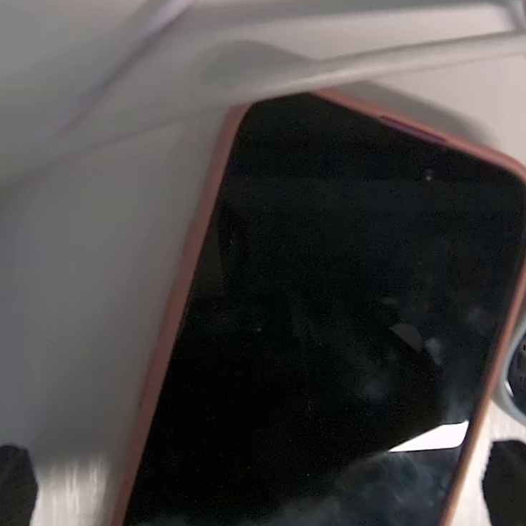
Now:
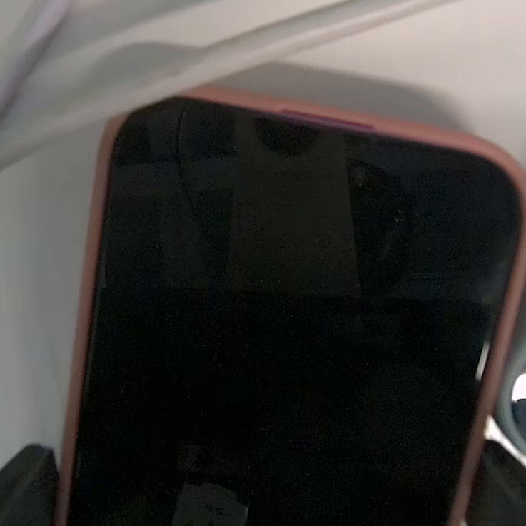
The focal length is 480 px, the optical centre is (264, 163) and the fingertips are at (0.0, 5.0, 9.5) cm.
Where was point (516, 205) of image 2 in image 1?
out of view
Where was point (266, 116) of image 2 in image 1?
[366, 119]
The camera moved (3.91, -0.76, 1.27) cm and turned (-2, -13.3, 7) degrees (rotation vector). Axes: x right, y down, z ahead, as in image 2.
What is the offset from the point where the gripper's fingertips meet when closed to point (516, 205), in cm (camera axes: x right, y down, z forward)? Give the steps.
Same point in image 1: out of view, so can't triangulate
Estimated depth ≈ 7.7 cm
Right of the camera = (x - centre x) * depth / focal length = (516 - 264) * 7.7 / 480 = 4.0 cm
Down from the camera = (y - centre y) * depth / focal length = (205 - 163) * 7.7 / 480 = 0.7 cm
From the fingertips = (right, down, depth) - fingertips = (4.0, 0.7, 7.7) - (0.0, 5.0, 9.5) = (4.0, -4.3, -1.8) cm
Would closing now pinch that exact spot? no
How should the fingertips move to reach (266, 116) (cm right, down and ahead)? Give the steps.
Same point in image 1: (366, 119)
Lens distortion: small
Without the rotation = (366, 119) rotated by (2, 13.3, -7) degrees = (483, 77)
Shift in x = 483 - 266 = 217 px
Pixels from centre = 483 - 264 = 219 px
Depth = (focal length * move right - pixels from centre * move ahead) / shift = (480 * 3.91 - 219 * 1.27) / 217 = (1876.8 - 278.13) / 217 = 1598.67 / 217 = 7.4 cm
Right of the camera = (x - centre x) * depth / focal length = (266 - 264) * 7.4 / 480 = 0.0 cm
Down from the camera = (y - centre y) * depth / focal length = (116 - 163) * 7.4 / 480 = -0.7 cm
From the fingertips = (right, down, depth) - fingertips = (0.0, -0.7, 7.4) - (0.0, 5.0, 9.5) = (0.0, -5.7, -2.1) cm
Would closing now pinch that exact spot? no
